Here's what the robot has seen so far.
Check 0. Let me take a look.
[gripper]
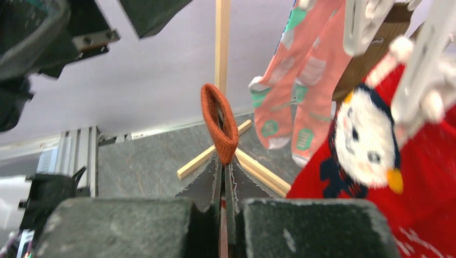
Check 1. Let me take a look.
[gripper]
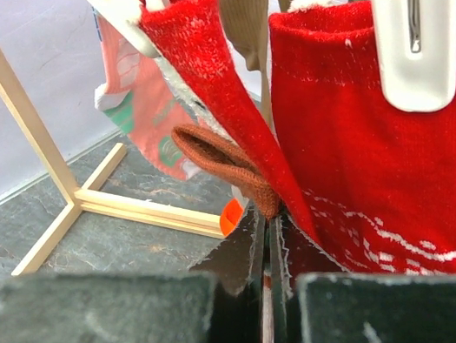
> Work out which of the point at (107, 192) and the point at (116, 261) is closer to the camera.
the point at (116, 261)
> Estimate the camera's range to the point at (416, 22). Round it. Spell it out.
three inches
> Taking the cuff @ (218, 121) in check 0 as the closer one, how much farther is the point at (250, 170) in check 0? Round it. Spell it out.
eighteen inches
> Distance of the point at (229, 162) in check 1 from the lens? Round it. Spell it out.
five inches
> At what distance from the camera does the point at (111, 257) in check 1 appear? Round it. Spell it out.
twenty-two inches
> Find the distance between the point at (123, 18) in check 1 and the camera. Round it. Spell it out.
three inches
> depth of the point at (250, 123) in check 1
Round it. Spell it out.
four inches
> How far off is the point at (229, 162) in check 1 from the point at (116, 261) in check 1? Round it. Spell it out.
nineteen inches
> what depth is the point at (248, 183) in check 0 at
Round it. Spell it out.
four inches
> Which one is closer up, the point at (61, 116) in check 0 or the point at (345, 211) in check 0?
the point at (345, 211) in check 0
